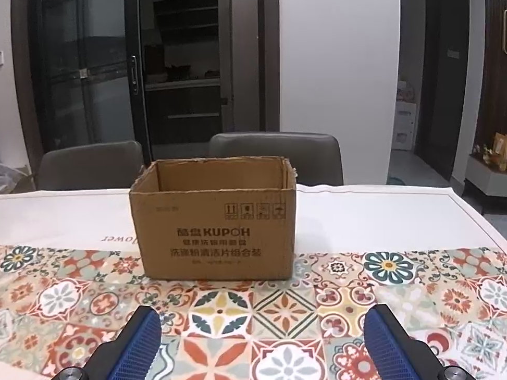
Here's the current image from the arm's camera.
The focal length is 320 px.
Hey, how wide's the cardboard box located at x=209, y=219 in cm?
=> 22.8 cm
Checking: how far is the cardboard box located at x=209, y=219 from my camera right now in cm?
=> 43.3 cm
